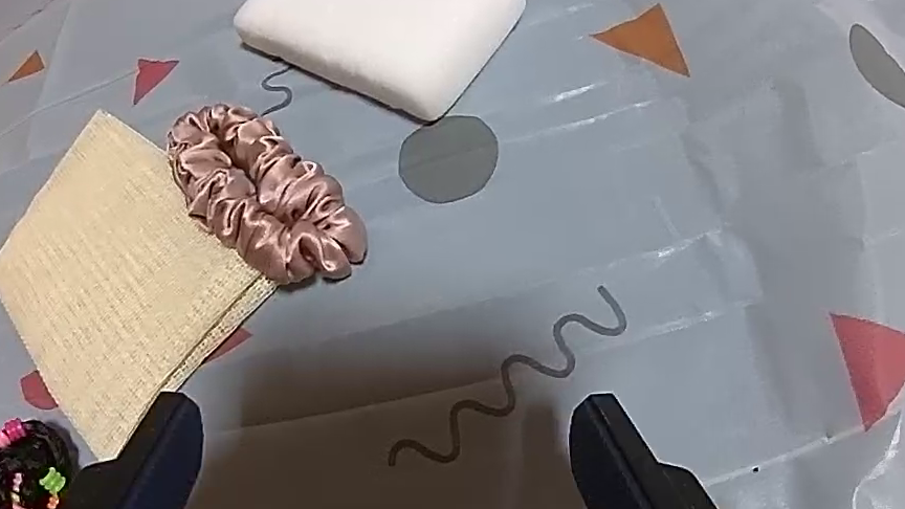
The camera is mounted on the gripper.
Rotating the picture 90 degrees counterclockwise, which would sit farther left, the white sponge or the pink satin scrunchie? Answer: the white sponge
Would you need to add to the pink satin scrunchie's x-coordinate to reach the centre's x? Answer: yes
If things can only be pushed rightward in the camera's view, which of the white sponge or the pink satin scrunchie should be pushed to widen the gap between them? Answer: the white sponge
If you spun the picture half a turn, which of the white sponge or the pink satin scrunchie would sit lower in the frame? Answer: the white sponge
